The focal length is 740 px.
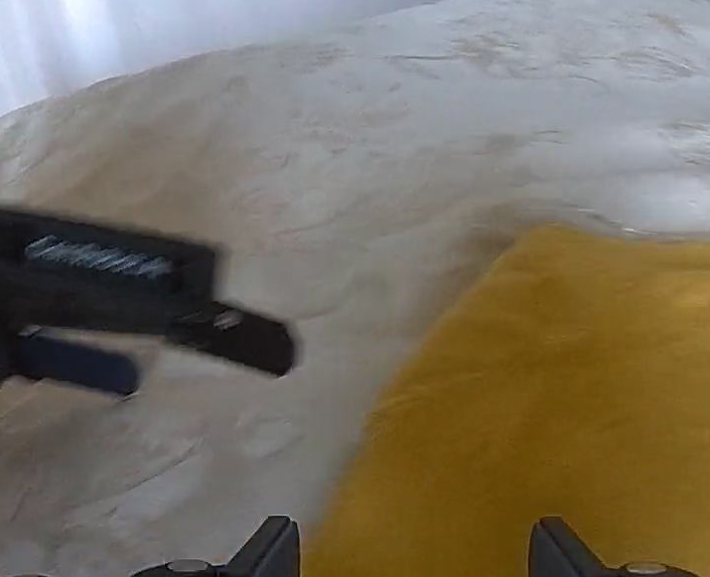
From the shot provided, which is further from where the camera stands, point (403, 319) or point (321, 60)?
point (321, 60)

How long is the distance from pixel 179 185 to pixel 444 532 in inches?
13.02

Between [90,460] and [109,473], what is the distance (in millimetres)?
13

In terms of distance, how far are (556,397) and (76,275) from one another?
0.153 meters

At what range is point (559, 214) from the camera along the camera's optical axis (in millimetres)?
351

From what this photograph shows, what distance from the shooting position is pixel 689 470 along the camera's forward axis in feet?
0.635

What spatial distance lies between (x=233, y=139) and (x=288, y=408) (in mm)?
286

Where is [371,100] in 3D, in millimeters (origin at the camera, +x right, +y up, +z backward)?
(11, 134, -517)

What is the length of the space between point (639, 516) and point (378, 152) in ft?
0.992

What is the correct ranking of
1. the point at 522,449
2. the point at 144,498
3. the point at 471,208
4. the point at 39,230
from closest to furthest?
1. the point at 39,230
2. the point at 522,449
3. the point at 144,498
4. the point at 471,208

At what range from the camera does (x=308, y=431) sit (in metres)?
0.262

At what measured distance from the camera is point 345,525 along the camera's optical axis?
214mm

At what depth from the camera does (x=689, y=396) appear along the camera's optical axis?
8.59 inches

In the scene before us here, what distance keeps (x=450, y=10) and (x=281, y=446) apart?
52.7 centimetres

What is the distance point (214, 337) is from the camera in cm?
19.5

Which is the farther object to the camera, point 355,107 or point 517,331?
point 355,107

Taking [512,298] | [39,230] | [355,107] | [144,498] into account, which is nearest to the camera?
[39,230]

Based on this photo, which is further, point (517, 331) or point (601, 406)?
point (517, 331)

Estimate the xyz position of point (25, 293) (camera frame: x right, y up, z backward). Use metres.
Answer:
(-0.079, 0.000, -0.166)

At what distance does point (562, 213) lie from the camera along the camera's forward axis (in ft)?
1.155

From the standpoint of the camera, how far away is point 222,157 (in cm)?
48.8

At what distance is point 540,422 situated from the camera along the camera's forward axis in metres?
0.227

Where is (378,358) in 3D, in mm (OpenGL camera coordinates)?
(9, -27, -292)
